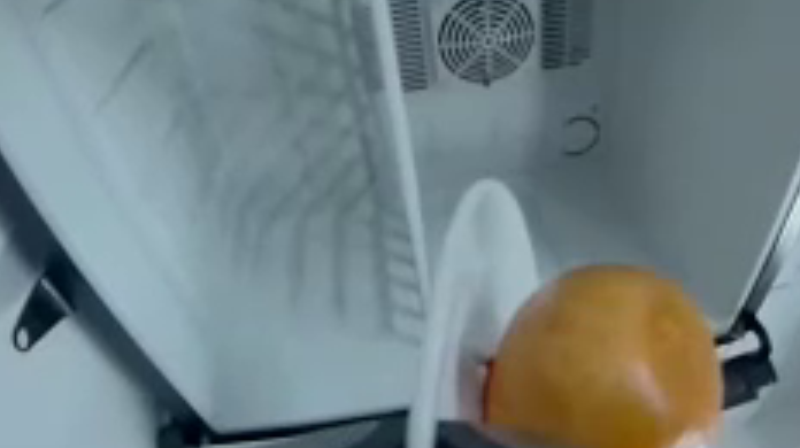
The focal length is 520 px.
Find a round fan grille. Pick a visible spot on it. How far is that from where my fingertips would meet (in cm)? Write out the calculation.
Where the fingertips would meet: at (467, 407), depth ≈ 11.0 cm
Round fan grille: at (484, 36), depth ≈ 42.2 cm
Ahead = object depth - fingertip depth = 42.2 - 11.0 = 31.2 cm
Right of the fingertips ≈ 3.5 cm
Down from the fingertips ≈ -16.3 cm
Total distance = √(ahead² + right² + down²) = √(31.2² + 3.5² + (-16.3)²) = 35.4 cm
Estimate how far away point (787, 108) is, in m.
0.276
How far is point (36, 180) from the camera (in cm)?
20.9
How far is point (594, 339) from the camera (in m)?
0.138
